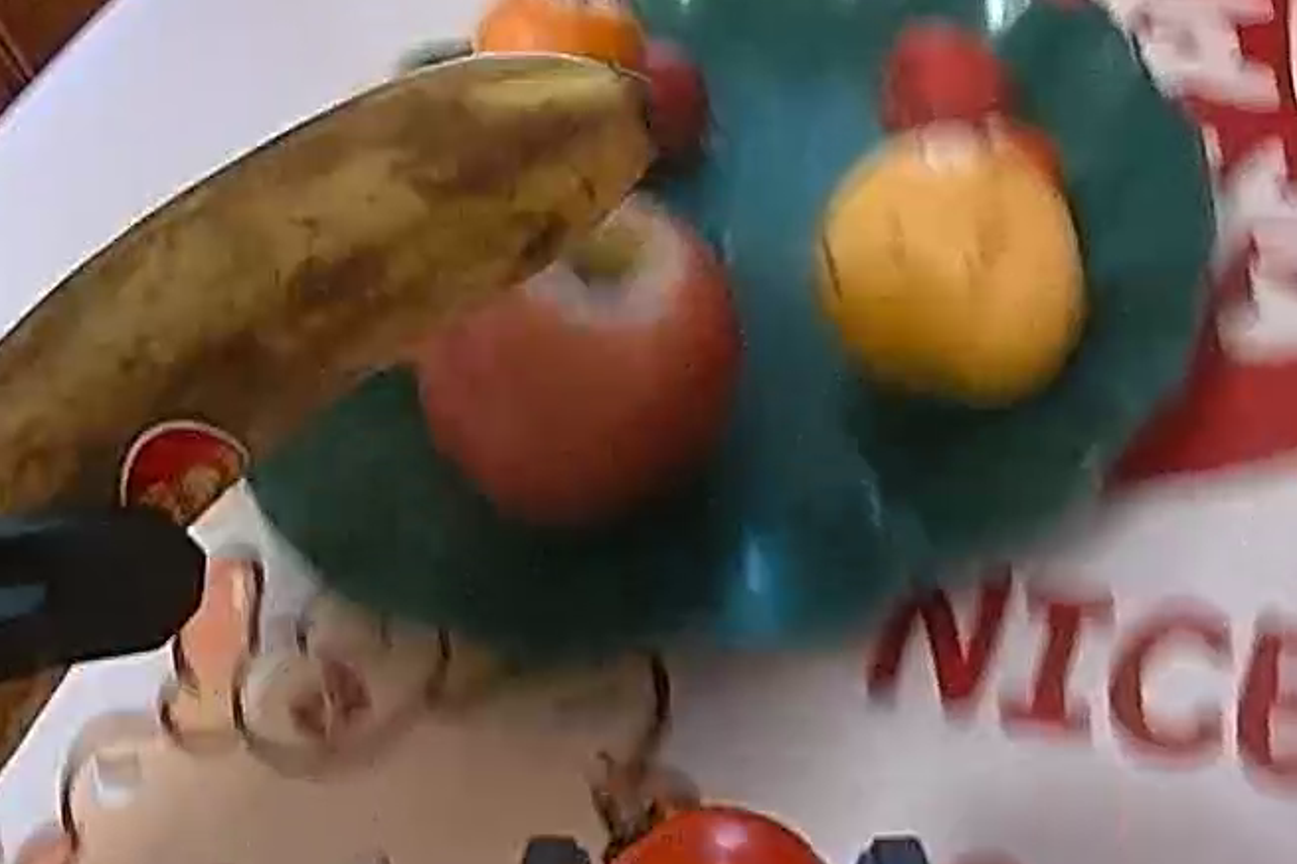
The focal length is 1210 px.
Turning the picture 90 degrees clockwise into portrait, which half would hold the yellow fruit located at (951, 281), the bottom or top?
Bottom.

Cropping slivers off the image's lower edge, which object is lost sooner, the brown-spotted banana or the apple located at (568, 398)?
The apple.

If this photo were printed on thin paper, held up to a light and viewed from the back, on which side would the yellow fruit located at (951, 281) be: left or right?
Left.

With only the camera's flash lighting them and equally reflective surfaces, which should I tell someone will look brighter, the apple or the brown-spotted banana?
The brown-spotted banana.

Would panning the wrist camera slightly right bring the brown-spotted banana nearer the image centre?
No.

